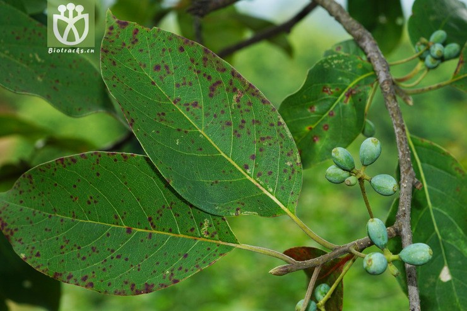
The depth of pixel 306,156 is 41 cm.
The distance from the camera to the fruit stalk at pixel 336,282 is 31 cm.
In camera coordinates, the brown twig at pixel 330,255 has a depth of 30 cm.
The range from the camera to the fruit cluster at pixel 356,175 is 32 cm.
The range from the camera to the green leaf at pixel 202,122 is 32 cm.
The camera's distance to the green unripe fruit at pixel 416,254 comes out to 29 cm.
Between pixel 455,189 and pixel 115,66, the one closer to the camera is pixel 115,66.
